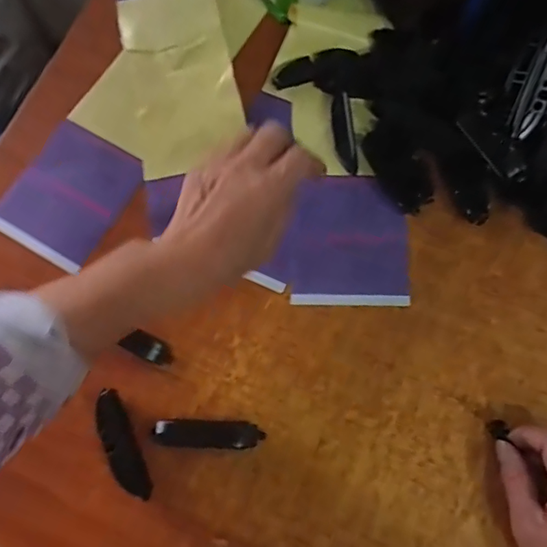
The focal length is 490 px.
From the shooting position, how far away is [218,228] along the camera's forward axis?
316 millimetres

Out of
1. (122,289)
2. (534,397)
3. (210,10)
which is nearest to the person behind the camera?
(122,289)

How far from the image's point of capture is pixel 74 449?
36.4 centimetres

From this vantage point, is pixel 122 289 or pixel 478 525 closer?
pixel 122 289

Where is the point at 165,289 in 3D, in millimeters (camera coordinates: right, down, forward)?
(-66, 10, 301)

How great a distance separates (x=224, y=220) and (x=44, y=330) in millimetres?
124

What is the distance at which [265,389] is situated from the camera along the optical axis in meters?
0.377

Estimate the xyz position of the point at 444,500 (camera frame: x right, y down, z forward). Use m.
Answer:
(0.123, 0.163, 0.354)

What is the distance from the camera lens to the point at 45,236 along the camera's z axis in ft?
1.376

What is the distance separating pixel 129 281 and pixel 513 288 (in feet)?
0.977

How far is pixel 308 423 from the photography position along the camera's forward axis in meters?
0.369

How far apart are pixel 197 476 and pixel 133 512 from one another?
0.051 metres

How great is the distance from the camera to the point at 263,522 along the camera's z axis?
349mm

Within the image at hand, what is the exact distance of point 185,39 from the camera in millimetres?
445

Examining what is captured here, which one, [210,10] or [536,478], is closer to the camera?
[536,478]

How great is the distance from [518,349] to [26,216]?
0.417 metres

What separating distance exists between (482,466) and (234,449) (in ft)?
0.597

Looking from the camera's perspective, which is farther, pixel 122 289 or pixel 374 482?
pixel 374 482

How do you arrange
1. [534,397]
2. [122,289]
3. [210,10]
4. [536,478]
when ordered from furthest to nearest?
[210,10], [534,397], [536,478], [122,289]

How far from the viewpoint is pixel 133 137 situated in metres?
0.433

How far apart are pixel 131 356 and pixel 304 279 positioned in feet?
0.495

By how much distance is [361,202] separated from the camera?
1.365ft

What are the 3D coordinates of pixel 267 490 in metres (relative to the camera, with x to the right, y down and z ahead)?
(-0.004, 0.157, 0.355)
